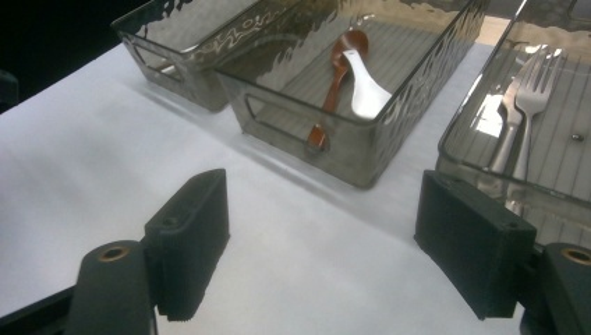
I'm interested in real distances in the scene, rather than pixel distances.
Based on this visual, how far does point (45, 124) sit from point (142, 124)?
0.145m

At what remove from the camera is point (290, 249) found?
0.227m

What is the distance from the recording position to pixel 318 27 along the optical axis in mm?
354

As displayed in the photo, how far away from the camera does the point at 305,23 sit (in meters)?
0.335

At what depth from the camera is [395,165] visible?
10.08 inches

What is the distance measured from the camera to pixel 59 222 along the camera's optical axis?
0.920ft

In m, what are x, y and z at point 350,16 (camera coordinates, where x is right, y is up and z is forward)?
(0.072, 0.197, 0.393)

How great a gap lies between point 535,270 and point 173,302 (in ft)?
0.263

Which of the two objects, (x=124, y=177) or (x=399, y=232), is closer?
(x=399, y=232)

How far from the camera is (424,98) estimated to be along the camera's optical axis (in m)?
0.260

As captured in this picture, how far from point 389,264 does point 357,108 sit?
14.5 cm

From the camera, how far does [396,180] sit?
9.71 inches

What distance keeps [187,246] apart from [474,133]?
269 mm

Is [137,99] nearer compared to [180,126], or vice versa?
[180,126]

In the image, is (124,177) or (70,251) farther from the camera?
(124,177)

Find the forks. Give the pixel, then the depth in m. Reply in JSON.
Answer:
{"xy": [533, 97], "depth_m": 0.279}

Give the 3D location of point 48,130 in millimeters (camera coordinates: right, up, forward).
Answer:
(-307, 46, 373)

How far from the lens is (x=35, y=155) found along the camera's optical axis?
347mm
